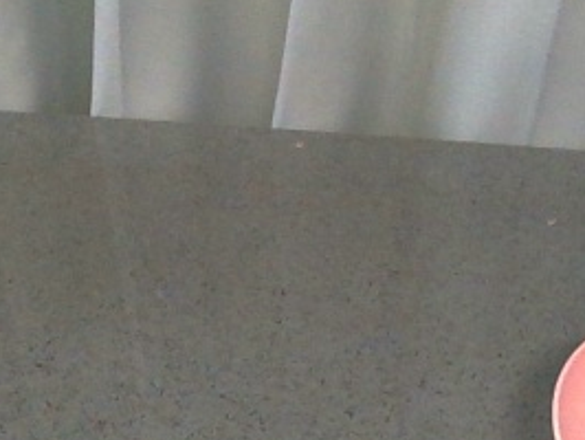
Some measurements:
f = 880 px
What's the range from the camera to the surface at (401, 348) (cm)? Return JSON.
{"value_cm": 49.7}
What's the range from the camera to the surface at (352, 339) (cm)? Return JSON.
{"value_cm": 50.1}
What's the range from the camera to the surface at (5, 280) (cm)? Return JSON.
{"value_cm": 54.0}
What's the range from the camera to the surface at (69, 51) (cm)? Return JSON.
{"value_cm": 74.1}
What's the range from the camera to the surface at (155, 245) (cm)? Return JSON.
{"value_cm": 58.1}
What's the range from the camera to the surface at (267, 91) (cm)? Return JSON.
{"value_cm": 74.2}
